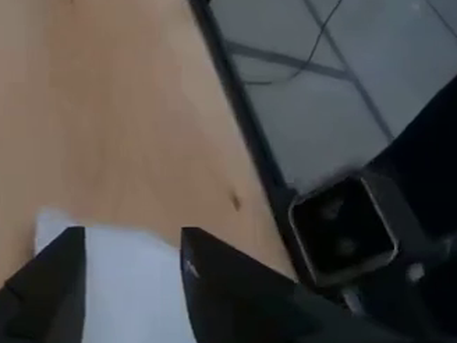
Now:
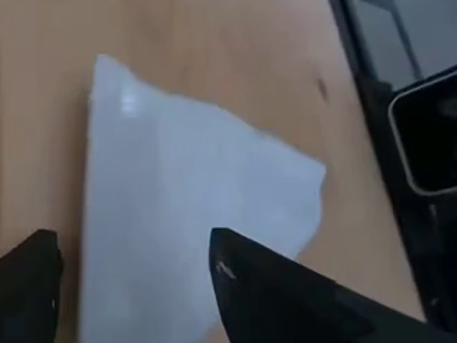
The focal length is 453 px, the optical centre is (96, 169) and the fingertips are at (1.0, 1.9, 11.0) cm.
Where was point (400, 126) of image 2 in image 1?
[299, 226]
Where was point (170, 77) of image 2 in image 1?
[104, 210]
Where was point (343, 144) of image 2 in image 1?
[256, 243]
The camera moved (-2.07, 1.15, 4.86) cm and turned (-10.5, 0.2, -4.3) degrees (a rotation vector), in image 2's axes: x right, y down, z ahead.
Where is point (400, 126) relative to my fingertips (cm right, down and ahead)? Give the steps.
In image 1: (299, 226)
Lens distortion: small
With the camera's turn undone = (299, 226) rotated by (10.5, -0.2, 4.3) degrees = (294, 158)
Parallax in x = 294 - 400 = -106 px
Pixels from centre = 294 - 96 = 198 px
Depth = (focal length × move right - pixels from centre × move ahead) / parallax = (453 × (-2.07) - 198 × 4.86) / (-106) = (-937.71 - 962.28) / (-106) = -1899.99 / (-106) = 17.9 cm
Right of the camera ≈ 12.2 cm
Down from the camera ≈ -1.8 cm
Offset = (right, down, depth) - fingertips = (12.2, -1.8, 17.9) - (1.0, 1.9, 11.0) = (11.2, -3.7, 6.9) cm
Between the fingers? no
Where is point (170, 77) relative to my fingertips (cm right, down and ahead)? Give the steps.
In image 1: (104, 210)
Lens distortion: small
With the camera's turn undone = (104, 210) rotated by (10.5, -0.2, 4.3) degrees = (102, 127)
Parallax in x = 102 - 170 = -68 px
Pixels from centre = 102 - 96 = 6 px
Depth = (focal length × move right - pixels from centre × move ahead) / parallax = (453 × (-2.07) - 6 × 4.86) / (-68) = (-937.71 - 29.16) / (-68) = -966.87 / (-68) = 14.2 cm
Right of the camera = (x - centre x) × depth / focal length = (170 - 96) × 14.2 / 453 = 2.3 cm
Down from the camera = (y - centre y) × depth / focal length = (77 - 169) × 14.2 / 453 = -2.9 cm
Offset = (right, down, depth) - fingertips = (2.3, -2.9, 14.2) - (1.0, 1.9, 11.0) = (1.3, -4.8, 3.2) cm
Between the fingers? no
